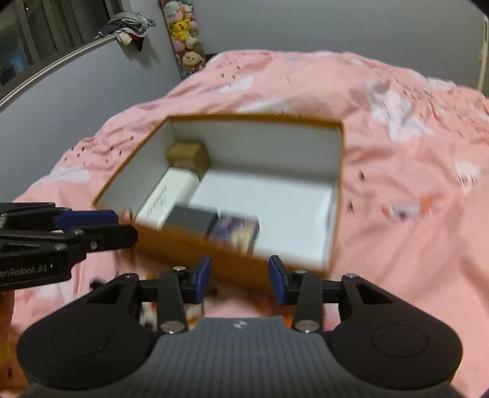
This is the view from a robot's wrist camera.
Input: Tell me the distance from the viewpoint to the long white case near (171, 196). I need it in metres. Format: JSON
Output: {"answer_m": 0.366}
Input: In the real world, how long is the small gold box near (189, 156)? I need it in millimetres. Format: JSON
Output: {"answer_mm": 84}
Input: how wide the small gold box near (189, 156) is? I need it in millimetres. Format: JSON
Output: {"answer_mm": 55}
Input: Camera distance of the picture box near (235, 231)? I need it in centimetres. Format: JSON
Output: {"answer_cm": 31.0}
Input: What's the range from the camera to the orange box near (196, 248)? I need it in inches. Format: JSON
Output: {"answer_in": 7.7}
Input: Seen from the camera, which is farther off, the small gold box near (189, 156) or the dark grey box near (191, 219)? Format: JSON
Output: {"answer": "small gold box"}
